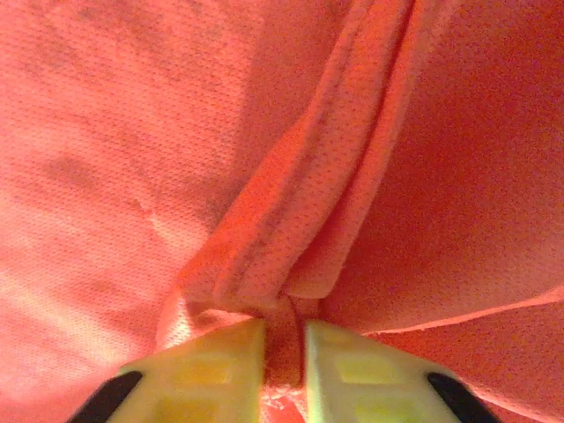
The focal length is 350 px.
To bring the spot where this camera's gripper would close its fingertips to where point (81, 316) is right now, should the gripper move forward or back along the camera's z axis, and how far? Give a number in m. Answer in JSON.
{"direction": "forward", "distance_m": 0.023}

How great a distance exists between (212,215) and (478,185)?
2.70 inches

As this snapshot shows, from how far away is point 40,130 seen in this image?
0.10 metres

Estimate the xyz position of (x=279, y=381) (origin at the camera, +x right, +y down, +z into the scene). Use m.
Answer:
(0.000, 0.041, 0.083)

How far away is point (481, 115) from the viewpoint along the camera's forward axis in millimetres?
77

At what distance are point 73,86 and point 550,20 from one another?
0.11 m

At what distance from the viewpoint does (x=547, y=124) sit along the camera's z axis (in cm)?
7.6

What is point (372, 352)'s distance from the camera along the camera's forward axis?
0.07 metres

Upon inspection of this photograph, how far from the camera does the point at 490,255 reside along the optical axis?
0.08 m

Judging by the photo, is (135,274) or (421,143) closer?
(421,143)

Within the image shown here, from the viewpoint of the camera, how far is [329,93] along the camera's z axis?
76 millimetres

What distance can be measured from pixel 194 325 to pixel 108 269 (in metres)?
0.04

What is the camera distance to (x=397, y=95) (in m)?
0.08

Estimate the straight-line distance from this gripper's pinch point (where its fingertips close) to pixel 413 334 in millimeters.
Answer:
36

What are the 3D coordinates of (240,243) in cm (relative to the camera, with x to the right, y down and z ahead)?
(-0.9, 0.8, 8.2)

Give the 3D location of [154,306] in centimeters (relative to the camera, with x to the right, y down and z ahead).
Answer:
(-4.1, 3.1, 11.2)

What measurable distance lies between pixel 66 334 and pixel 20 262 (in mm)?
31

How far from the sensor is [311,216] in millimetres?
80

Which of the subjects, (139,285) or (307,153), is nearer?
(307,153)

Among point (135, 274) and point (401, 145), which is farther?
point (135, 274)

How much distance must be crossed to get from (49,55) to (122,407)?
0.09 m

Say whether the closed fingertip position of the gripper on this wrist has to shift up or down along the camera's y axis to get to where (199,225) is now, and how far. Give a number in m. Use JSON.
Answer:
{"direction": "up", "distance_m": 0.030}

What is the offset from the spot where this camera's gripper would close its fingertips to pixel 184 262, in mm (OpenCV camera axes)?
(-30, -18, 10)

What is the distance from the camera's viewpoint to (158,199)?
0.10 metres

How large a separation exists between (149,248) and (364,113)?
73mm
